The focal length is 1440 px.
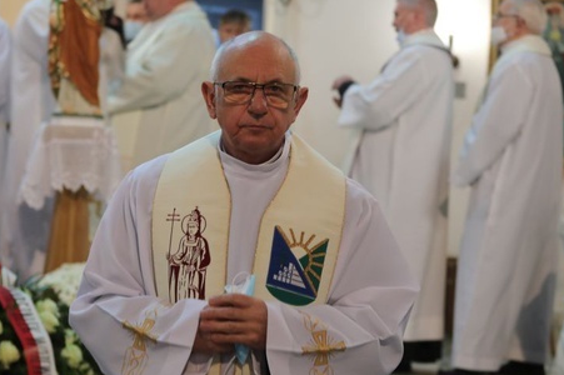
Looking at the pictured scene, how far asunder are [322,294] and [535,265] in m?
4.88

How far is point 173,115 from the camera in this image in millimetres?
9469

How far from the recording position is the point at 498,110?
836cm

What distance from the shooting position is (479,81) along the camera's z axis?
39.0 ft

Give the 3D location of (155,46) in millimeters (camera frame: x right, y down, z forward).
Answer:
(-820, -913, 9314)

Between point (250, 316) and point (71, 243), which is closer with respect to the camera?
point (250, 316)

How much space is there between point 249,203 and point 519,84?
4.64 m

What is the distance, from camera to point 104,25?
8.52 metres

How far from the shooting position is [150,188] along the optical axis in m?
3.96

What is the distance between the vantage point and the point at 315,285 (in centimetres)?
386

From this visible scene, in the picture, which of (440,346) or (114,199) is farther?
(440,346)

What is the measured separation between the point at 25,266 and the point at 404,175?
2.34m

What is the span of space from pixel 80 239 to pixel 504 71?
263 centimetres

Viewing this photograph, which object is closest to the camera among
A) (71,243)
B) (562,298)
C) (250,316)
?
(250,316)

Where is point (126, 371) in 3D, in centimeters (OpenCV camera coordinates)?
(-40, 47, 369)

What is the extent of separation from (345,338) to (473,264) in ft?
15.7

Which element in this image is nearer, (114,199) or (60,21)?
(114,199)

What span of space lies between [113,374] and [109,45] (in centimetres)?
514

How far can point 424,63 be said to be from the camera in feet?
27.9

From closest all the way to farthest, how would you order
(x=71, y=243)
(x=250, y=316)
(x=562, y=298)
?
(x=250, y=316), (x=71, y=243), (x=562, y=298)

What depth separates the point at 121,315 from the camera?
3.70 m

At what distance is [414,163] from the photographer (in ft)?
28.2

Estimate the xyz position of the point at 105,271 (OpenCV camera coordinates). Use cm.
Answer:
(-47, 22, 383)
